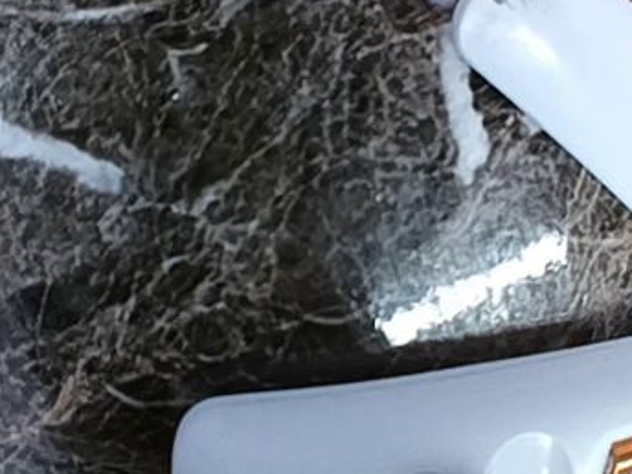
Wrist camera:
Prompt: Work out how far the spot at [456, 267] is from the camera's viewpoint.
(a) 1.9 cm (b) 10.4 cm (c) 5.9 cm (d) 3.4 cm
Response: b

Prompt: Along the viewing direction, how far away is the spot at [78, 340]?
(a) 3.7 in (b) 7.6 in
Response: a

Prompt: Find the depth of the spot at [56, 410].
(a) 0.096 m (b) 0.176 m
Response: a

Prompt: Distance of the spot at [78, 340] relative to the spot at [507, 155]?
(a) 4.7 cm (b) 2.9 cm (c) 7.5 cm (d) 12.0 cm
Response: c

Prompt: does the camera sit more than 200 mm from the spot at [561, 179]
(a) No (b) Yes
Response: a

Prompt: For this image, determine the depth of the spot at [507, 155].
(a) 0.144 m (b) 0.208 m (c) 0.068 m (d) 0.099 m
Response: d

